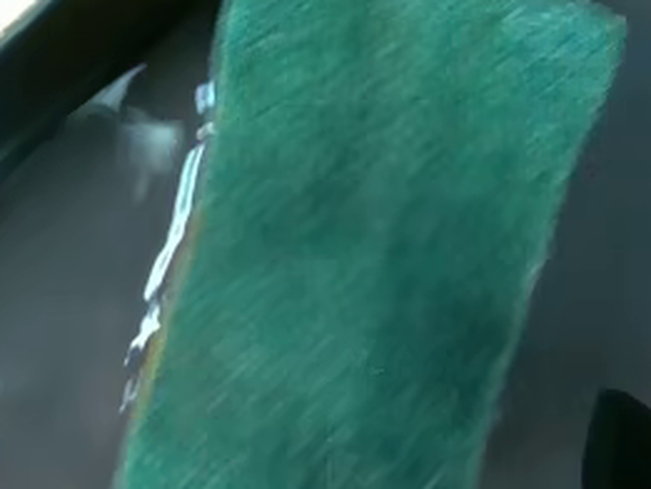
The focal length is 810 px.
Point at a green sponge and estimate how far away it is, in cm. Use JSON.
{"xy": [417, 73], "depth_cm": 11.0}
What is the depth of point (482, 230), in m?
0.11
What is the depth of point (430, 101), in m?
0.11
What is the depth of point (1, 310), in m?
0.15
